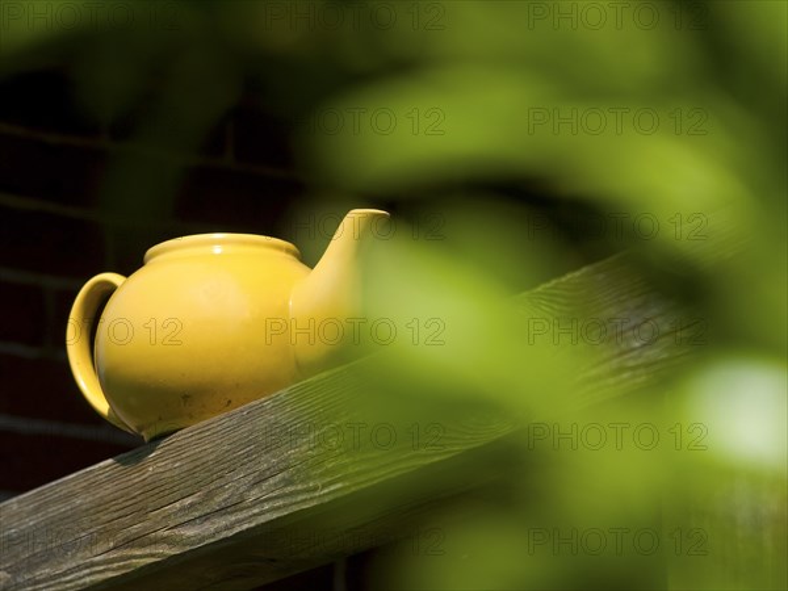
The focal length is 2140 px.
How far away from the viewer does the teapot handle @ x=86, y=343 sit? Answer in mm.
Somewhere near 1591 mm.

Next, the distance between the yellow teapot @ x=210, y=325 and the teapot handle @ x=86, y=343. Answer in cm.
Best guess: 21.3 cm.

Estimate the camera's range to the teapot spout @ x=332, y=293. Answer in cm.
The depth is 136.2 cm.

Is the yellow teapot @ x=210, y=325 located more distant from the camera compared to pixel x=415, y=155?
yes

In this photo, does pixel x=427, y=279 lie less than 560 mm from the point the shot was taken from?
no

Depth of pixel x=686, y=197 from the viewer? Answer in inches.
It's 29.9 in away.

